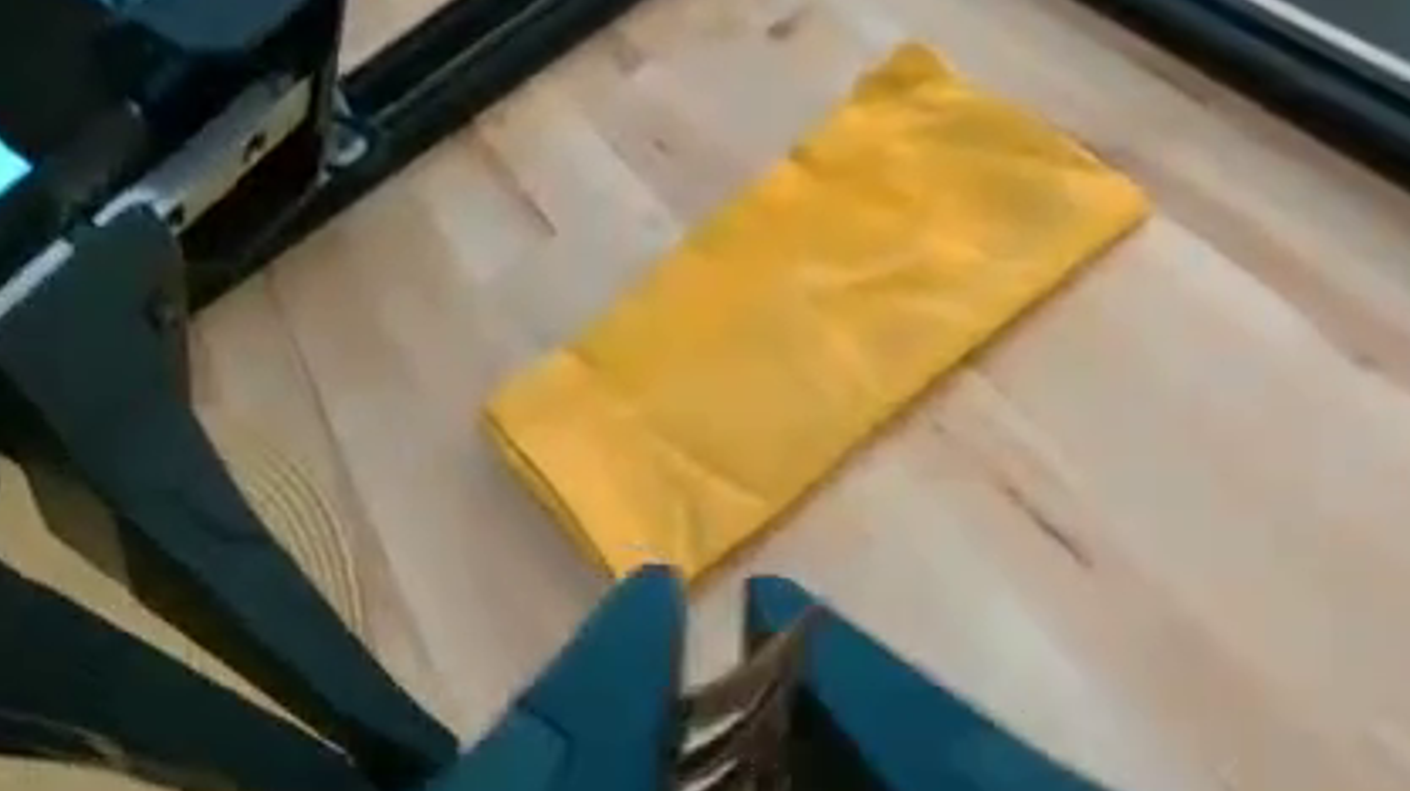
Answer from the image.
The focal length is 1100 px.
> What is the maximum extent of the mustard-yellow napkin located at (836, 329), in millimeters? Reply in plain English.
Judging from the image, the mustard-yellow napkin located at (836, 329) is about 232 mm long.
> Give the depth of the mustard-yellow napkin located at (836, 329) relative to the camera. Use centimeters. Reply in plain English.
From the viewpoint of this photo, the mustard-yellow napkin located at (836, 329) is 40.3 cm away.
